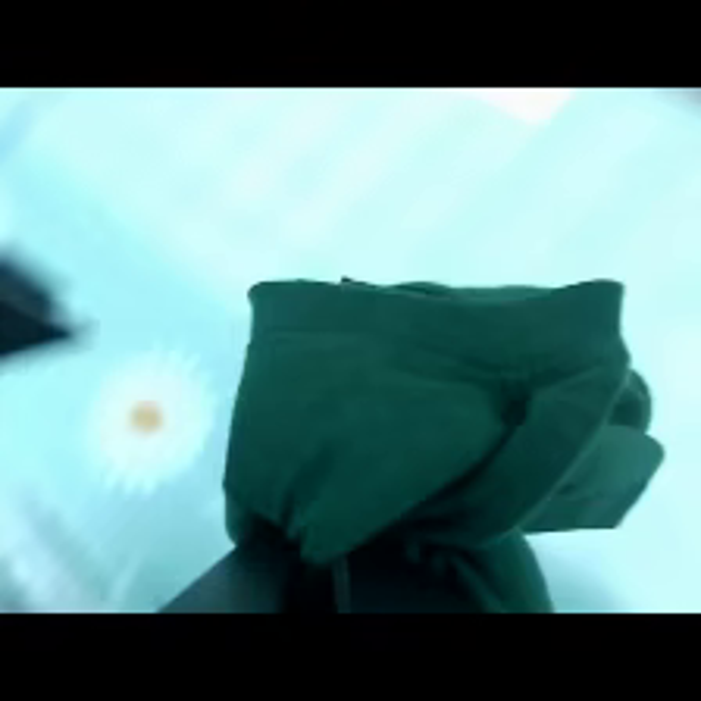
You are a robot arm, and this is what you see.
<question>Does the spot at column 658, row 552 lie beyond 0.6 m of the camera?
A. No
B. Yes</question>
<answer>A</answer>
